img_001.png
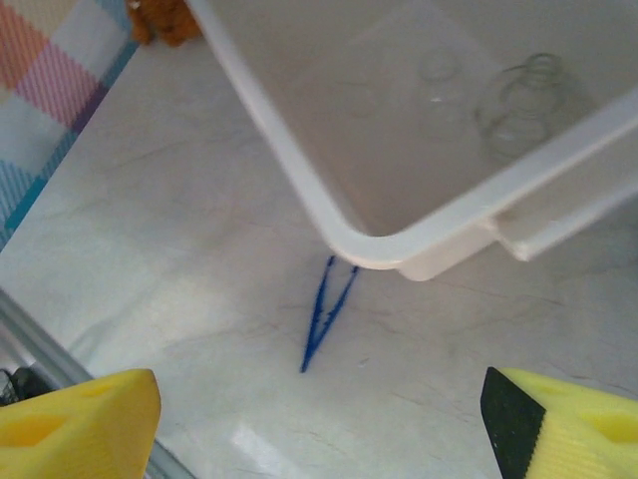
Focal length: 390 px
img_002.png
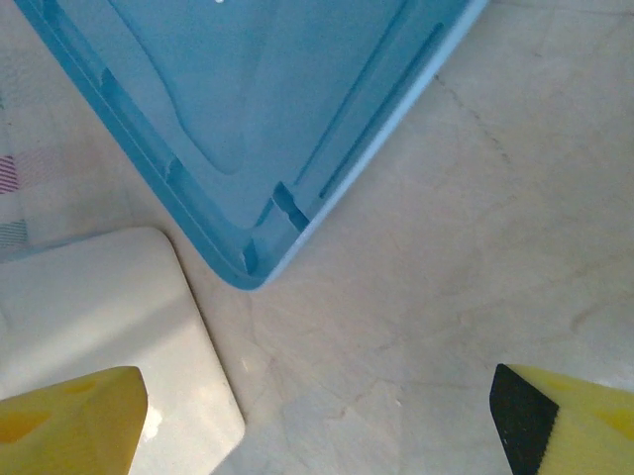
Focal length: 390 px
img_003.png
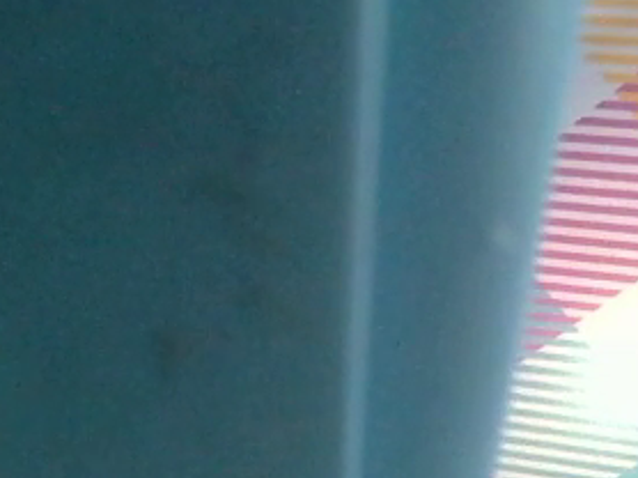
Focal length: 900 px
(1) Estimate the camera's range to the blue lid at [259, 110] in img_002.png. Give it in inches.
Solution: The blue lid at [259, 110] in img_002.png has a depth from the camera of 6.2 in.
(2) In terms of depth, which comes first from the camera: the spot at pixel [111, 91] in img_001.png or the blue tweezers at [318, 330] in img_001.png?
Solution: Comparing how far the spot at pixel [111, 91] in img_001.png and the blue tweezers at [318, 330] in img_001.png are from the camera, the nearer is the blue tweezers at [318, 330] in img_001.png.
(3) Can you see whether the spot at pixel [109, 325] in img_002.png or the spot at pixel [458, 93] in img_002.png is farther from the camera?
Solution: Given the spot at pixel [109, 325] in img_002.png and the spot at pixel [458, 93] in img_002.png, the farther one from the lens is the spot at pixel [109, 325] in img_002.png.
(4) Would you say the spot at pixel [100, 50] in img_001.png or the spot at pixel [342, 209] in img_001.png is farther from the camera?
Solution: Looking at the spot at pixel [100, 50] in img_001.png and the spot at pixel [342, 209] in img_001.png, the one further back is the spot at pixel [100, 50] in img_001.png.
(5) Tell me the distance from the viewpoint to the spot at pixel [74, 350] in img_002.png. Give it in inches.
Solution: The picture puts the spot at pixel [74, 350] in img_002.png at a depth of 8.5 in.
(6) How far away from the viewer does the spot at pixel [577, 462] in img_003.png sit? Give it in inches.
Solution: From where the picture was taken, the spot at pixel [577, 462] in img_003.png is about 20.4 in away.
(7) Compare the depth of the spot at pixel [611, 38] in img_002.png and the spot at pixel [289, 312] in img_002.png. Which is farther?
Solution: Comparing the spot at pixel [289, 312] in img_002.png and the spot at pixel [611, 38] in img_002.png, the more distant object is the spot at pixel [289, 312] in img_002.png.
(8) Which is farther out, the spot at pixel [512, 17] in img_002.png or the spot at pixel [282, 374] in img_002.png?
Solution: From the camera's viewpoint, the farther of the spot at pixel [512, 17] in img_002.png and the spot at pixel [282, 374] in img_002.png is the spot at pixel [282, 374] in img_002.png.
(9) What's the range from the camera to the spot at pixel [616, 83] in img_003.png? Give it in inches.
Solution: The z-distance from the camera to the spot at pixel [616, 83] in img_003.png is 19.0 in.
